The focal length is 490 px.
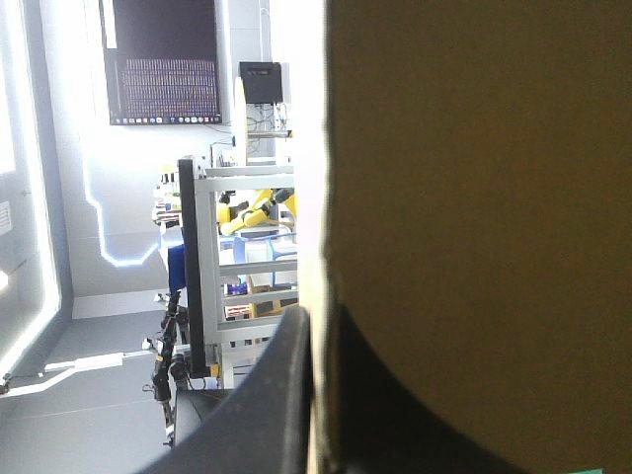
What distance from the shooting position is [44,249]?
4709mm

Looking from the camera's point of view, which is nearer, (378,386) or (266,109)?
(378,386)

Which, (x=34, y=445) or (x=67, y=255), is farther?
(x=67, y=255)

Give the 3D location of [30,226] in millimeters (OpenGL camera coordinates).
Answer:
(-2599, -128, -4549)

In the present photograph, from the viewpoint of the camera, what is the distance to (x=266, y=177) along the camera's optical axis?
1.812 metres

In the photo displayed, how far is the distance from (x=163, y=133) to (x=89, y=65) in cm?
92.0

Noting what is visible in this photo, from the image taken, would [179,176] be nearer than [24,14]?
Yes

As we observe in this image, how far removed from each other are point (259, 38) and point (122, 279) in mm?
2952

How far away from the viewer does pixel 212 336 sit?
5.979 ft

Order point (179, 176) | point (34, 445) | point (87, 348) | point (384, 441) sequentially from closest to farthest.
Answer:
point (384, 441) < point (179, 176) < point (34, 445) < point (87, 348)

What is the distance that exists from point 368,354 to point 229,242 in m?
3.980

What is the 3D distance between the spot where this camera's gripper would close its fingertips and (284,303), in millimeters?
3051

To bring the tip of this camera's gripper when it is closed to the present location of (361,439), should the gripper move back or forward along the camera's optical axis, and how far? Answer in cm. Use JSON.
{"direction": "back", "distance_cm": 5.5}

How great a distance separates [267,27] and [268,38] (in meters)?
0.108

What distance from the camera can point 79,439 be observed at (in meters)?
3.565

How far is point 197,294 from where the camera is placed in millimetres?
1743

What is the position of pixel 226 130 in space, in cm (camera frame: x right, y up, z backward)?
(-91.6, 87.9, -523.3)

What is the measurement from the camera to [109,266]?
5.183 m

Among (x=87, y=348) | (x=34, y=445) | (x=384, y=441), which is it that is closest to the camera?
(x=384, y=441)

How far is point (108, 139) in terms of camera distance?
16.256ft

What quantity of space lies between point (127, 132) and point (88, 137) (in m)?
0.373

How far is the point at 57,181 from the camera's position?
16.017 ft

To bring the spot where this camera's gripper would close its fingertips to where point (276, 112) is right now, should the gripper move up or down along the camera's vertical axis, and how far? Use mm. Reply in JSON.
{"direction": "up", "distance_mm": 819}

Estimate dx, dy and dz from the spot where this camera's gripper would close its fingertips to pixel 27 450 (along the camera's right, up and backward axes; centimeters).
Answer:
(-200.7, -164.7, -334.7)

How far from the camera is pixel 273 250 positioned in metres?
4.018

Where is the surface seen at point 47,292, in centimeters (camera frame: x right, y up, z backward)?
(-255.8, -77.7, -477.7)

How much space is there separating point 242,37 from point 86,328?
132.99 inches
